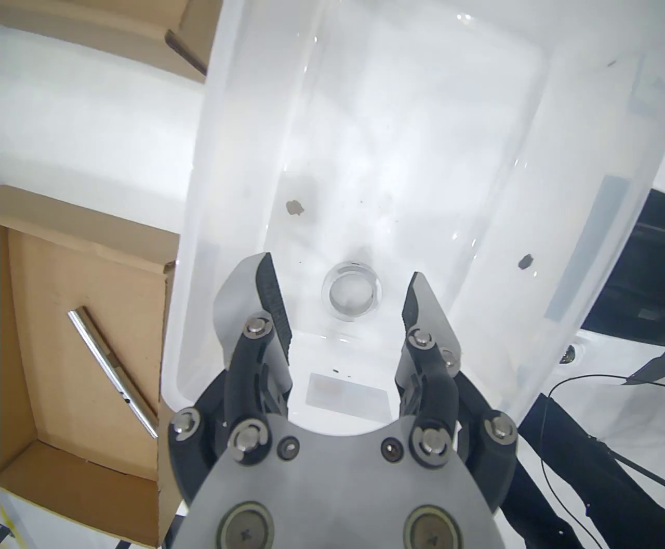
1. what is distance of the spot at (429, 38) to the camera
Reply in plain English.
16.4 cm from the camera.
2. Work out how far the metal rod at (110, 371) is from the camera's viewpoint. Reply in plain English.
It's about 22.7 cm away.
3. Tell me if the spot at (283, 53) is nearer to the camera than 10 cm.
no
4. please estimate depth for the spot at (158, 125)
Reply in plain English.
Depth: 18.1 cm.
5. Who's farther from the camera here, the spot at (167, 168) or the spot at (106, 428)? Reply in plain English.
That would be the spot at (106, 428).
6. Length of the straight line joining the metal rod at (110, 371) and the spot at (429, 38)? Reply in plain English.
About 38.6 cm, straight-line.
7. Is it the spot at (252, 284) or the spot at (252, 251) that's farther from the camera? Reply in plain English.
Looks like the spot at (252, 251).
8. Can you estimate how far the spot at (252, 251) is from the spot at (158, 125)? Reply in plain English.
Close to 11.8 cm.
